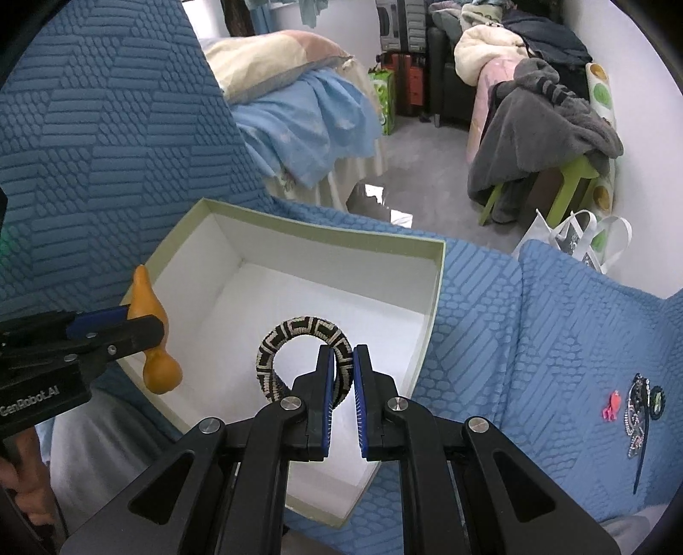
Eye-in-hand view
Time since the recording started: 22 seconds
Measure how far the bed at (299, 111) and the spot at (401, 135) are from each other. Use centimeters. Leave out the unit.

104.5

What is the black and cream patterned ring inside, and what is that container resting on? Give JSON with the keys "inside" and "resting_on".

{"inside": "white box with a green rim", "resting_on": "blue quilted cover"}

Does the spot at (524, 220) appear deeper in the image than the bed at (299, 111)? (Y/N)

Y

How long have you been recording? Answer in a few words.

22 seconds

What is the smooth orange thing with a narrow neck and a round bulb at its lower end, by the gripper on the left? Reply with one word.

Gourd

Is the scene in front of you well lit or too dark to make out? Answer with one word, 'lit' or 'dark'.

Lit

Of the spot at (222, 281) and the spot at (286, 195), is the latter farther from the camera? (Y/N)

Y

